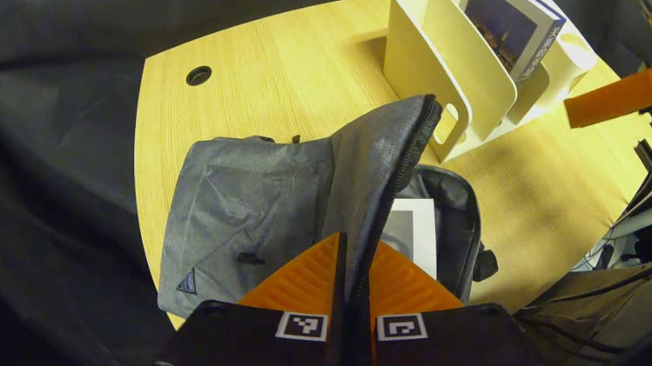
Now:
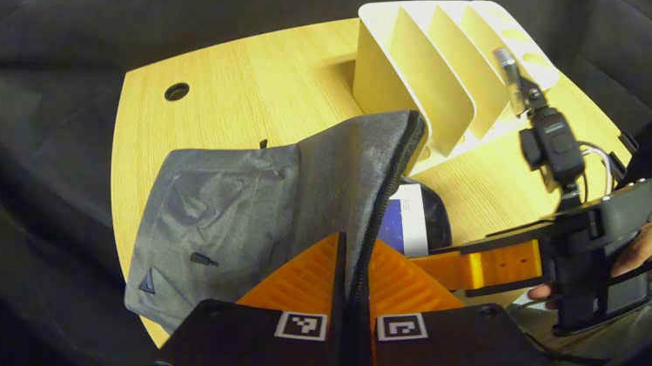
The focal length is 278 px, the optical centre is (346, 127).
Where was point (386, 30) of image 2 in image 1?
[419, 6]
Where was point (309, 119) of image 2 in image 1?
[339, 101]
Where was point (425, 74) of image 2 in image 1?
[460, 54]
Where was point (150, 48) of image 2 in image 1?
[168, 33]
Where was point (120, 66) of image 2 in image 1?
[138, 53]
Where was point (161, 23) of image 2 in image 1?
[178, 7]
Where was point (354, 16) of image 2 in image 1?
out of view
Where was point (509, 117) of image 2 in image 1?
[547, 100]
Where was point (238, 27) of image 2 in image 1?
[261, 7]
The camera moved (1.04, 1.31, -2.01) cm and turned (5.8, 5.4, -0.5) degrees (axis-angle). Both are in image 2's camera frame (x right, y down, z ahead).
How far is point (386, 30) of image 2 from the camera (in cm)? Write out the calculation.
Match in image 1: (419, 6)
Lens distortion: too large to triangulate
Depth by eye ~ 47.5 cm
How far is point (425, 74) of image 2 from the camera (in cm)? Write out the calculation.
Match in image 1: (460, 54)
Lens distortion: too large to triangulate
Depth by eye ~ 44.6 cm
